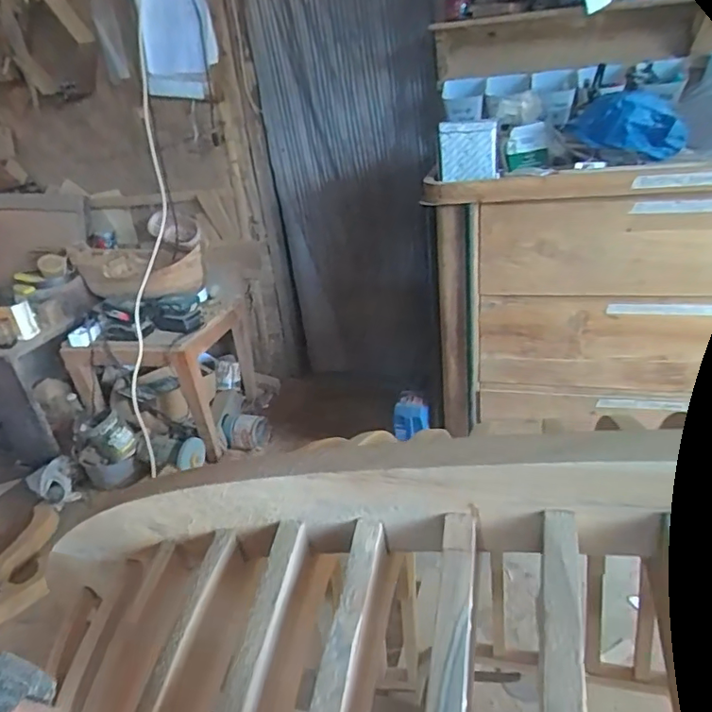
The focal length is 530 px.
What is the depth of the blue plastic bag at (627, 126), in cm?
108.1
